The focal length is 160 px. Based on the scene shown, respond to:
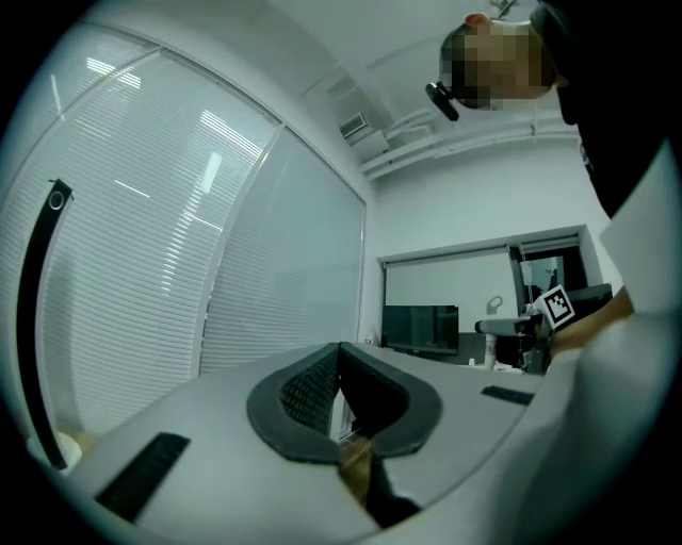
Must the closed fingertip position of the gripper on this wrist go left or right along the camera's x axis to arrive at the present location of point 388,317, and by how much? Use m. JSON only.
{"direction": "right", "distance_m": 0.401}

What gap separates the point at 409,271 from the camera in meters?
1.56

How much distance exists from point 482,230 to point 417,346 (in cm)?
111.5

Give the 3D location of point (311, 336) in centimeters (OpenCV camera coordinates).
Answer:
(-17.4, 42.5, 95.8)

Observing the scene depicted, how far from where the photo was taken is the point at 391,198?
179.5cm

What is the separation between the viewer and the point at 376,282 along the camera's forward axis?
1.64 meters

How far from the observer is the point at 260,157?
0.76m

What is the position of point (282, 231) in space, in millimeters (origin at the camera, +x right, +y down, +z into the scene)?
(-322, -218, 876)

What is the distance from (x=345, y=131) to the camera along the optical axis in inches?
56.02

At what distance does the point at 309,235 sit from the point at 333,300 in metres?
0.48

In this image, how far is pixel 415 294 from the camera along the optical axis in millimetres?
1464

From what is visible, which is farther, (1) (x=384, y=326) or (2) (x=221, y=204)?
(1) (x=384, y=326)

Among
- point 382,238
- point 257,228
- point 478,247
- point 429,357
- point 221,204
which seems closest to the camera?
point 221,204

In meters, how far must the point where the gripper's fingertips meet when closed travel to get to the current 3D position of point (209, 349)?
0.74

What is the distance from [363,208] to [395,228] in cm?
40.6

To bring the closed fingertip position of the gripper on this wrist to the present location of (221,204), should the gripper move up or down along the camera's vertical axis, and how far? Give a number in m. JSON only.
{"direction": "up", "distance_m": 0.348}

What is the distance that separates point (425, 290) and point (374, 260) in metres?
0.59

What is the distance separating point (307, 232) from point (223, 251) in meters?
0.53

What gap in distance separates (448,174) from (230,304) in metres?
2.20

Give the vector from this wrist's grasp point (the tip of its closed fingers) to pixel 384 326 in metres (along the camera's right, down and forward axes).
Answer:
(0.370, 0.428, 1.179)

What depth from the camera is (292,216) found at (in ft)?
3.06

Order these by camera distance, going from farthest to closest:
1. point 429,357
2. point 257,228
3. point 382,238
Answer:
point 382,238, point 429,357, point 257,228

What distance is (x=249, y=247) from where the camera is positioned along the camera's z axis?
0.72 metres

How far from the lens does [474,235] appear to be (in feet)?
3.67

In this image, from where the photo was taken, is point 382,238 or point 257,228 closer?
point 257,228

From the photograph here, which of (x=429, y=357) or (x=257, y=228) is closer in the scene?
(x=257, y=228)

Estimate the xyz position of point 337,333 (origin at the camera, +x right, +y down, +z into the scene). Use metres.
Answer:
(-0.016, 0.474, 1.133)
